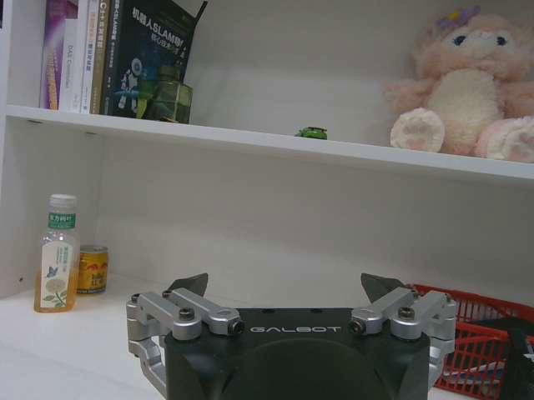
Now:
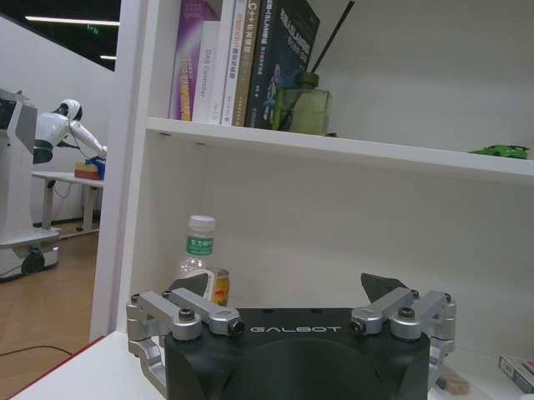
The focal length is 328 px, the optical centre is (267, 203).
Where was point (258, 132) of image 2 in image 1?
[97, 117]
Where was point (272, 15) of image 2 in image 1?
[119, 13]
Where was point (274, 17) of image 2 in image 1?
[123, 15]
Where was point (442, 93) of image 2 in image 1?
[303, 85]
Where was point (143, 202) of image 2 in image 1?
[11, 183]
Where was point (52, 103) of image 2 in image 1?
hidden
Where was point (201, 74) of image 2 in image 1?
[65, 67]
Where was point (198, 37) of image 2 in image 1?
[61, 34]
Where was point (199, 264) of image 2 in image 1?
[61, 237]
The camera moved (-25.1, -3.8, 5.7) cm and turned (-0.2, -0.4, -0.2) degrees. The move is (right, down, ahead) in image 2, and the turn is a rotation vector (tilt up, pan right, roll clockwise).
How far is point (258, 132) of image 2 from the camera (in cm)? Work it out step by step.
Same point in image 1: (97, 117)
Lens distortion: small
With the camera's turn undone = (97, 117) rotated by (0.2, 0.4, 0.2) degrees = (100, 115)
Disparity in x = 100 - 258 = -158 px
Pixels from centre = 100 - 267 = -167 px
Depth = (focal length * move right - pixels from centre * move ahead) / disparity = (328 * (-25.1) - (-167) * 5.7) / (-158) = (-8232.8 - (-951.9)) / (-158) = -7280.9 / (-158) = 46.1 cm
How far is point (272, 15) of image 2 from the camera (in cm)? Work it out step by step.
Same point in image 1: (119, 13)
Lens distortion: small
With the camera's turn undone = (119, 13) rotated by (0.2, 0.4, 0.2) degrees = (122, 12)
Disparity in x = 122 - 272 = -150 px
Pixels from centre = 122 - 267 = -145 px
Depth = (focal length * move right - pixels from centre * move ahead) / disparity = (328 * (-25.1) - (-145) * 5.7) / (-150) = (-8232.8 - (-826.5)) / (-150) = -7406.3 / (-150) = 49.4 cm
